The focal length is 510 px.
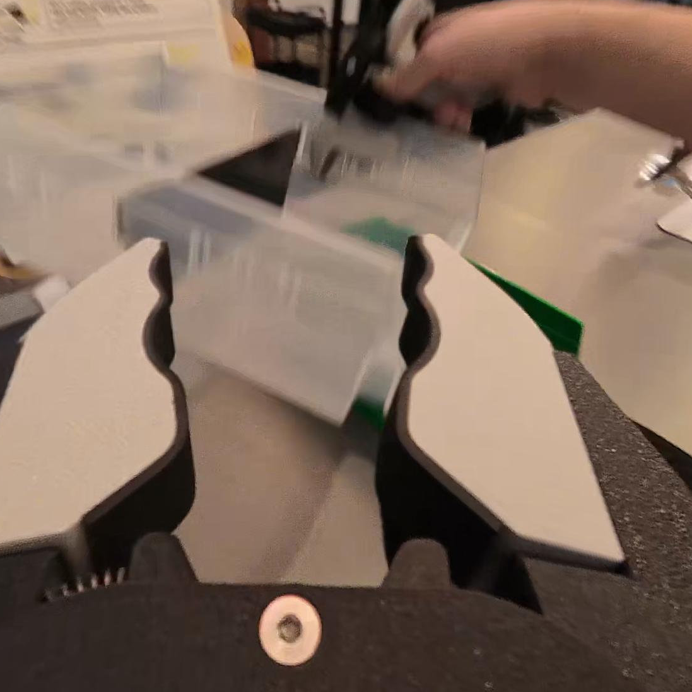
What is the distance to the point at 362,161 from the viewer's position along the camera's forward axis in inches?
14.32

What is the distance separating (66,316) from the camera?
0.091 meters

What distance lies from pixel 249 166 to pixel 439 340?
10.80 inches

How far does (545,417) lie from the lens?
8.3 cm

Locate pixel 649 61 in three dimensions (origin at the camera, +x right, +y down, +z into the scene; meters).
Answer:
(0.156, -0.149, 0.262)

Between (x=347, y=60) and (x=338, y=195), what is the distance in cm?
10.0

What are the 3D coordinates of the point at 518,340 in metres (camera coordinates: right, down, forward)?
(0.031, -0.002, 0.097)

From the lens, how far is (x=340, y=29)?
194.1 centimetres

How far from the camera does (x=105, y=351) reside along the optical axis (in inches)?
3.36

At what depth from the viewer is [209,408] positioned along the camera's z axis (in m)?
0.535

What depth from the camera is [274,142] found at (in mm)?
345

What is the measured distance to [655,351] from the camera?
68.7cm

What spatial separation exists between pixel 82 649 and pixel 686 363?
2.509ft

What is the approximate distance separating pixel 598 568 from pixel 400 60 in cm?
34.4

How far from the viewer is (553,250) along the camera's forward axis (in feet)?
2.782

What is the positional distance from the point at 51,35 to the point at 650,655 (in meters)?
0.560

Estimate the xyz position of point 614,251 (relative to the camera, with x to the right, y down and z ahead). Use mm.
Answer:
(442, -167, 884)

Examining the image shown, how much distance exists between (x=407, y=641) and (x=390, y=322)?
147 millimetres
